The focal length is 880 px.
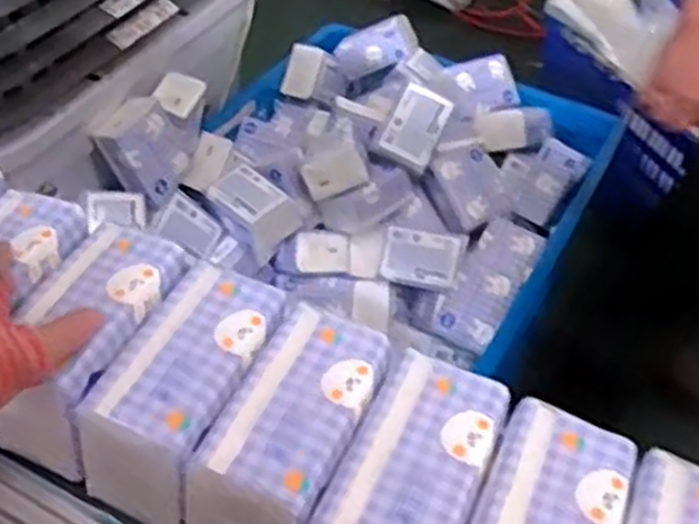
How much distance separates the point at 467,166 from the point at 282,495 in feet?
3.242

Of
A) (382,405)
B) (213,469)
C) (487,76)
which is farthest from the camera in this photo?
(487,76)

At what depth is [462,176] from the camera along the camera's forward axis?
133.5 cm

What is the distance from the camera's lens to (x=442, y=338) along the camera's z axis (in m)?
1.249

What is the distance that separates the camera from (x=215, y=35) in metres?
1.348

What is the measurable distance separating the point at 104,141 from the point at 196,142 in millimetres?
194

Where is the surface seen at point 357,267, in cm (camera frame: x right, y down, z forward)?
(1.1, 0.8, 135.7)

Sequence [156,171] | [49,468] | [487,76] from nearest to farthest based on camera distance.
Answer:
[49,468] < [156,171] < [487,76]

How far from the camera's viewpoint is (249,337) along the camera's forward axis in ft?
1.549

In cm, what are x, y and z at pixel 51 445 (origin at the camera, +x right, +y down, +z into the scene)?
(-17.8, 11.0, 51.5)

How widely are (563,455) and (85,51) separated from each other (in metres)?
0.847

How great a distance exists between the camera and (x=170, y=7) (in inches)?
47.29

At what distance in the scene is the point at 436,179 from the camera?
1.344 meters

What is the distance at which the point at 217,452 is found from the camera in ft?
1.369

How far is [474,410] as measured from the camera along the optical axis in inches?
17.85

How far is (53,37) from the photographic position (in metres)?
1.019

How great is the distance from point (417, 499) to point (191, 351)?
0.454 feet

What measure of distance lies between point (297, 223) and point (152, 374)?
2.811 feet

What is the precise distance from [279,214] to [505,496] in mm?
877

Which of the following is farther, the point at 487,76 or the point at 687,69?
the point at 487,76

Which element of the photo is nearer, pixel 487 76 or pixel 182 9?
pixel 182 9

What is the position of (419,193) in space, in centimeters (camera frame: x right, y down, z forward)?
(10.7, -10.7, 137.0)

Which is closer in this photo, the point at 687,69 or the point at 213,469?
the point at 213,469
